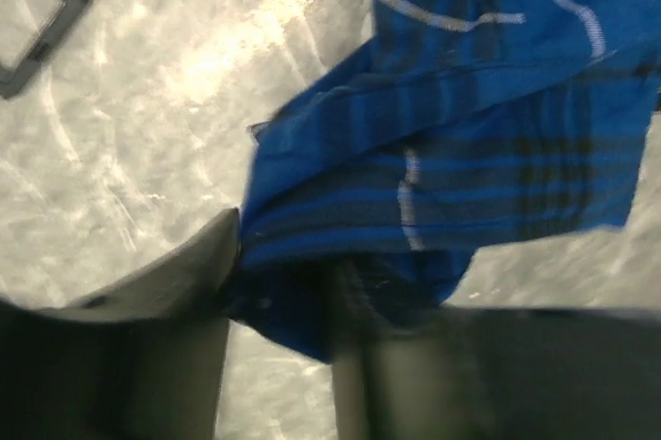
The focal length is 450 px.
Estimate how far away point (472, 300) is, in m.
0.243
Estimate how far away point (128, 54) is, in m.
0.219
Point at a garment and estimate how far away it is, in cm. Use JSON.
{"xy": [487, 122], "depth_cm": 16.9}
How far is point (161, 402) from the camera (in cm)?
6.5
